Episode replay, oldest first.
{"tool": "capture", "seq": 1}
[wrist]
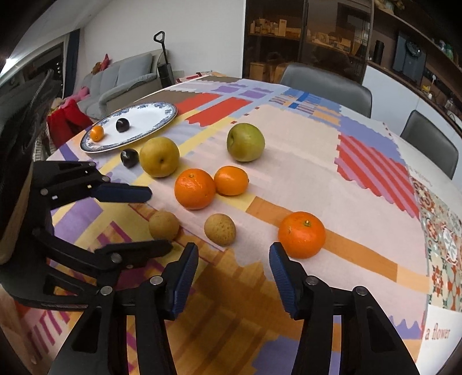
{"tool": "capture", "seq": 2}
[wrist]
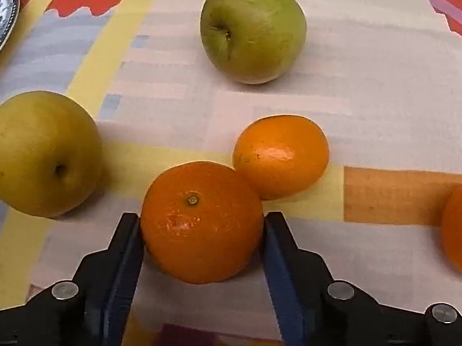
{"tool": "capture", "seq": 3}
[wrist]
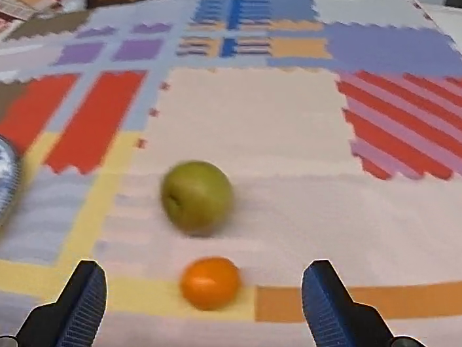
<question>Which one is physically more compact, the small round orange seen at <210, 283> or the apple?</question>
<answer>small round orange</answer>
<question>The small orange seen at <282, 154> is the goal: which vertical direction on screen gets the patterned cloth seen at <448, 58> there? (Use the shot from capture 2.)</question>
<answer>down</answer>
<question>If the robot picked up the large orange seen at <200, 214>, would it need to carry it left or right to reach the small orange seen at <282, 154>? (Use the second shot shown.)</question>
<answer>right</answer>
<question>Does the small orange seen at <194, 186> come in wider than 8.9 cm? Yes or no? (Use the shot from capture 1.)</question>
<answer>No.</answer>
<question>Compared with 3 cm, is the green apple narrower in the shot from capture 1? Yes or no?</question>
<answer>No.</answer>
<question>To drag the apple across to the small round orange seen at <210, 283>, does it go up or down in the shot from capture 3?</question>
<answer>down</answer>
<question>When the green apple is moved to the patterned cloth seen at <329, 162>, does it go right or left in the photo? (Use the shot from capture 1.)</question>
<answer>right</answer>
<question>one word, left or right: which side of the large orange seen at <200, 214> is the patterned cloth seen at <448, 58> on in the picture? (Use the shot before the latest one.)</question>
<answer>right</answer>
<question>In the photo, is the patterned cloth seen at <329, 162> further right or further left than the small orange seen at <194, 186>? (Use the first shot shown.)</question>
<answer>right</answer>
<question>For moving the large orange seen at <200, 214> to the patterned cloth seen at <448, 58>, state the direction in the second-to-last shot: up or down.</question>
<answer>up</answer>
